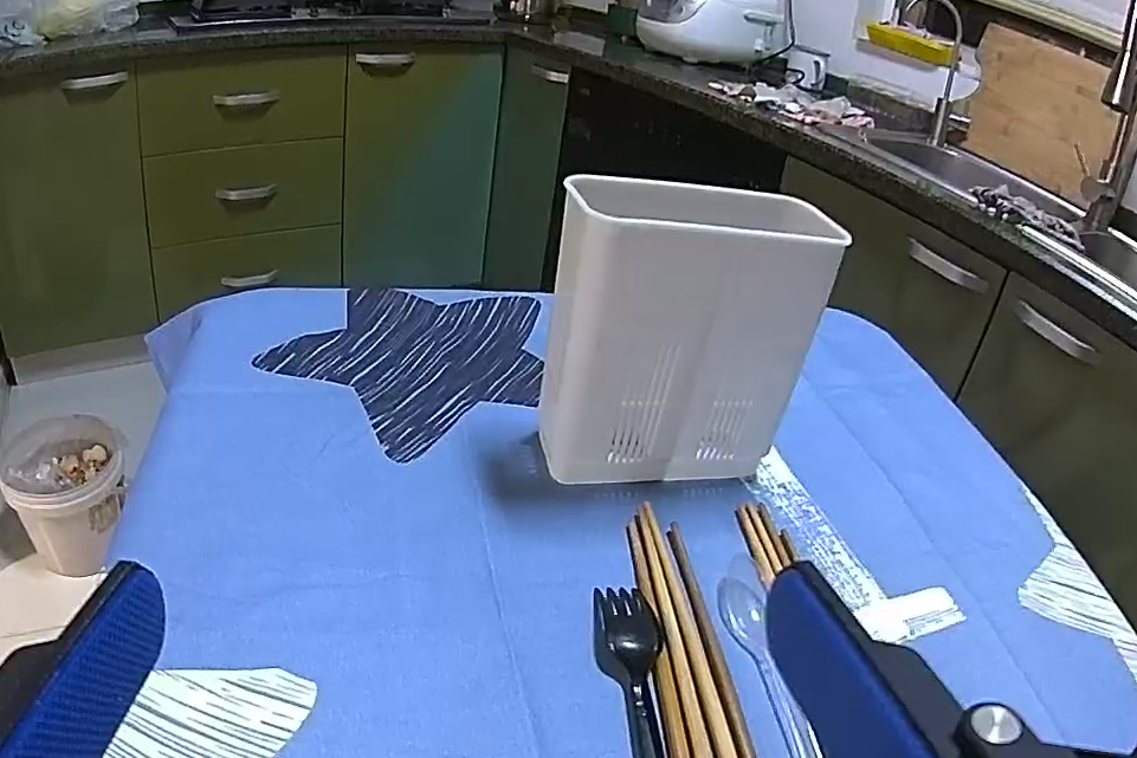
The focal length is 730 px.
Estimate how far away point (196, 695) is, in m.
0.27
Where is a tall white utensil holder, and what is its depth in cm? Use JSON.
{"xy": [690, 295], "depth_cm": 33.4}
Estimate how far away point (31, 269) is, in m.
1.45
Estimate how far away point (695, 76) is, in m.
1.28
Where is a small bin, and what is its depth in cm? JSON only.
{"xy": [65, 513], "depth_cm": 106.6}
